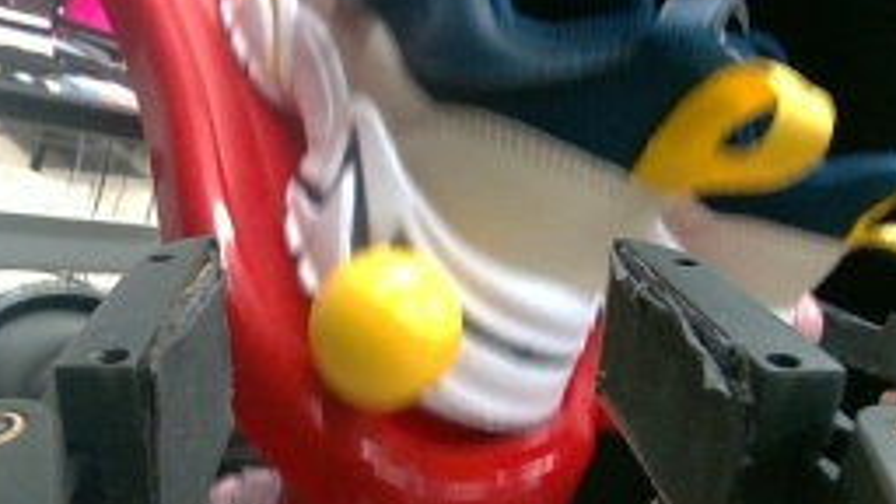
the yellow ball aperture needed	3.3 centimeters
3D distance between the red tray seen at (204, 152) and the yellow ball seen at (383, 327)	7.7 centimeters
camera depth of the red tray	19.3 centimeters
